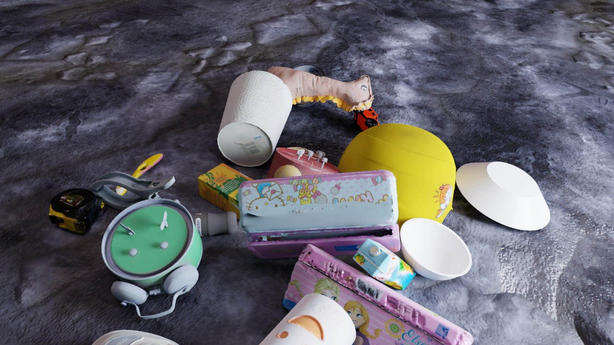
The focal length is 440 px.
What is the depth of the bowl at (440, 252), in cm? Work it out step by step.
Opposite edges: (401, 251), (470, 251)
Actual span parallel to the image plane ~ 10.2 cm
Apparent span = 470 - 401 = 69 px
Depth = focal length * actual span / apparent span = 440 * 10.2 / 69 = 65.0 cm
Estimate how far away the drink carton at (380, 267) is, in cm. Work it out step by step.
Opposite edges: (359, 247), (409, 283)
Actual span parallel to the image plane ~ 8.2 cm
Apparent span = sqrt((409 - 359)**2 + (283 - 247)**2) = 62 px
Depth = focal length * actual span / apparent span = 440 * 8.2 / 62 = 58.2 cm
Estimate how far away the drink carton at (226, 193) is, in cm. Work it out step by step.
Opposite edges: (221, 163), (238, 219)
Actual span parallel to the image plane ~ 9.9 cm
Apparent span = sqrt((238 - 221)**2 + (219 - 163)**2) = 59 px
Depth = focal length * actual span / apparent span = 440 * 9.9 / 59 = 73.8 cm
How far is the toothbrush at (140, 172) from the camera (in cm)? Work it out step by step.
Opposite edges: (117, 193), (160, 153)
Actual span parallel to the image plane ~ 10.7 cm
Apparent span = sqrt((160 - 117)**2 + (193 - 153)**2) = 59 px
Depth = focal length * actual span / apparent span = 440 * 10.7 / 59 = 79.8 cm
